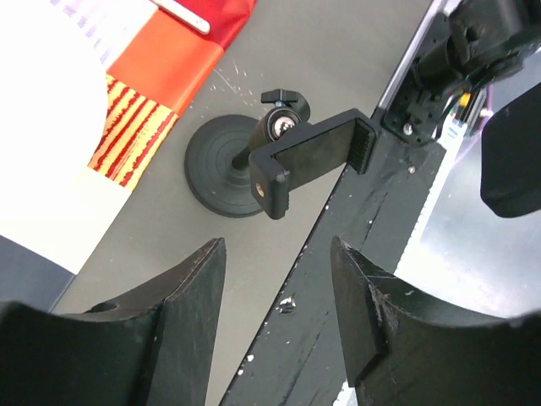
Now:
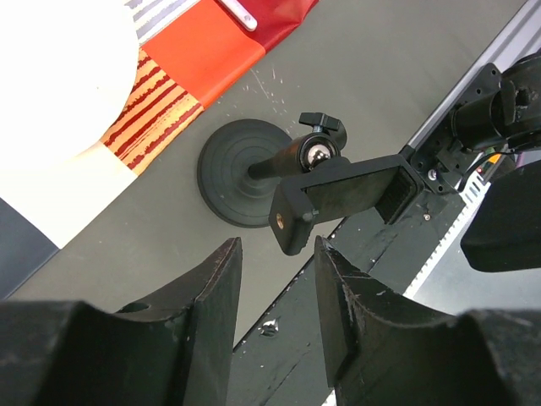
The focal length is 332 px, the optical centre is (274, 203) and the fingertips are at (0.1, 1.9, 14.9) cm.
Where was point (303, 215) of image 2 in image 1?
[276, 177]
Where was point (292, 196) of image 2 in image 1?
[264, 164]
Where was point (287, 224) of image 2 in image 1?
[266, 189]
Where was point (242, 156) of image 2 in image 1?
[223, 151]
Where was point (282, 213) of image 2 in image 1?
[260, 182]
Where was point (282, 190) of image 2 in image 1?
[254, 161]
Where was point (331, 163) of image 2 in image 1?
[295, 129]
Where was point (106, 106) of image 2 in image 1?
[87, 133]
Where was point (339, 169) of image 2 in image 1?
[302, 132]
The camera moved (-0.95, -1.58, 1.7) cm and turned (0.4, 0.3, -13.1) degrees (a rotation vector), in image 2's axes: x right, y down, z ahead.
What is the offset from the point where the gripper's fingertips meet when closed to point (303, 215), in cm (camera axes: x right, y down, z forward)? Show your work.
Same point in image 1: (276, 177)
Lens distortion: small
With the camera's turn undone = (276, 177) rotated by (-0.4, -0.3, 13.1) degrees = (280, 180)
Parallax in y = 180 − 215 = -35 px
Pixels from centre = 180 − 203 = -23 px
Depth = (focal length × move down − pixels from centre × move ahead) / parallax = (332 × (-1.58) − (-23) × 1.7) / (-35) = (-524.56 − (-39.1)) / (-35) = -485.46 / (-35) = 13.9 cm
Right of the camera = (x − centre x) × depth / focal length = (303 − 274) × 13.9 / 332 = 1.2 cm
Down from the camera = (y − centre y) × depth / focal length = (215 − 203) × 13.9 / 332 = 0.5 cm
Offset = (right, down, depth) − fingertips = (1.2, 0.5, 13.9) − (0.1, 1.9, 14.9) = (1.1, -1.4, -1.0) cm
Is that point where the fingertips would close? maybe
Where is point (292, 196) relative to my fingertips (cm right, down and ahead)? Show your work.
Same point in image 1: (264, 164)
Lens distortion: small
With the camera's turn undone = (264, 164) rotated by (-0.4, -0.3, 13.1) degrees = (271, 165)
Parallax in y = 165 − 196 = -31 px
Pixels from centre = 165 − 203 = -38 px
Depth = (focal length × move down − pixels from centre × move ahead) / parallax = (332 × (-1.58) − (-38) × 1.7) / (-31) = (-524.56 − (-64.6)) / (-31) = -459.96 / (-31) = 14.8 cm
Right of the camera = (x − centre x) × depth / focal length = (292 − 274) × 14.8 / 332 = 0.8 cm
Down from the camera = (y − centre y) × depth / focal length = (196 − 203) × 14.8 / 332 = -0.3 cm
Offset = (right, down, depth) − fingertips = (0.8, -0.3, 14.8) − (0.1, 1.9, 14.9) = (0.7, -2.2, -0.1) cm
Is that point where the fingertips would close? no
